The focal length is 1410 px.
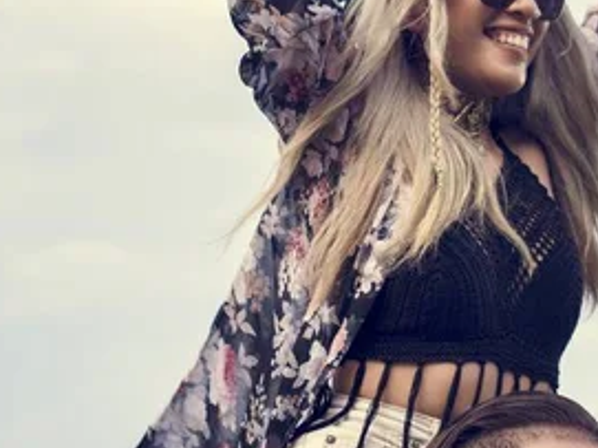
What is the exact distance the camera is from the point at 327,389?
121 inches

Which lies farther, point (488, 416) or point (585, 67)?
point (585, 67)

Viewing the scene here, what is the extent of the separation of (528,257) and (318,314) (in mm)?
489

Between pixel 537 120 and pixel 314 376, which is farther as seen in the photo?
pixel 537 120

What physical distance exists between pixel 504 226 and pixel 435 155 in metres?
0.23

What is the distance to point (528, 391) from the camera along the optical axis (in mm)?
2867

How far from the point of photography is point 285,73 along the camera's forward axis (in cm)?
324

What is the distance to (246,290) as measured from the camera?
333cm

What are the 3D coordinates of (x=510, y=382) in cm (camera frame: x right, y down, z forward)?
(47, 35, 308)

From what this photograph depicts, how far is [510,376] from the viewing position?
10.1 ft

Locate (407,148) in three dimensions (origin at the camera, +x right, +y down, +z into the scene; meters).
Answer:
(0.25, -0.18, 3.28)

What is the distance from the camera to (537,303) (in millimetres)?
3199

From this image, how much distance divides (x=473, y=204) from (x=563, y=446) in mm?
715

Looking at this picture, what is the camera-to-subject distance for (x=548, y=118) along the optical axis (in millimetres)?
3665

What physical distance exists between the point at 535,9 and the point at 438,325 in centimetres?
86

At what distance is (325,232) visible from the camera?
322 centimetres

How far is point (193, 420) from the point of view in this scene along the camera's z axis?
3.30 metres

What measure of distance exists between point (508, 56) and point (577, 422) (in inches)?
40.8

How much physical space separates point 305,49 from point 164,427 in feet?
3.04

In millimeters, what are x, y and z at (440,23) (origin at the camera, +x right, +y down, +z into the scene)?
(336, -480, 3334)

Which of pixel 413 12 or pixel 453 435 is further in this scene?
pixel 413 12
